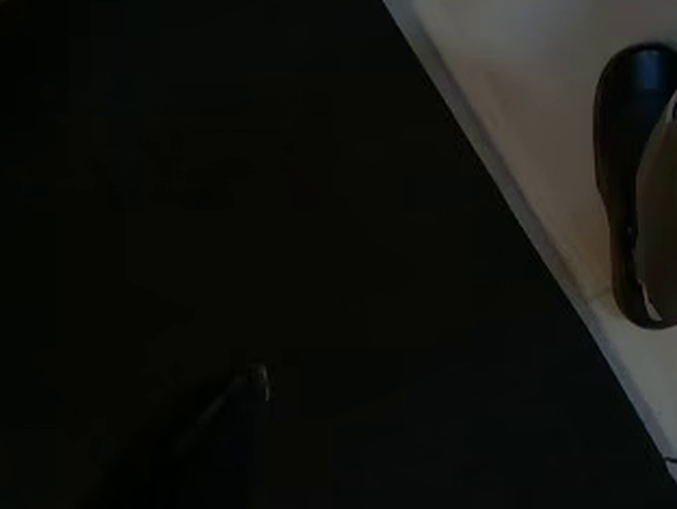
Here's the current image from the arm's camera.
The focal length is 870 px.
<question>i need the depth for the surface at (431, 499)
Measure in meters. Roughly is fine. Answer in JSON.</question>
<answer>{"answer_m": 0.63}</answer>
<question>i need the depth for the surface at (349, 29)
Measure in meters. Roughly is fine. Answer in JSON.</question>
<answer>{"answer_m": 0.58}</answer>
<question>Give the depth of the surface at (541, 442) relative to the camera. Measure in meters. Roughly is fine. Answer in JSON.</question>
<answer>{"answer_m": 0.60}</answer>
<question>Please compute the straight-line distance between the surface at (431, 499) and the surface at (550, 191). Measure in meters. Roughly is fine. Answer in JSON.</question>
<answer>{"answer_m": 0.24}</answer>
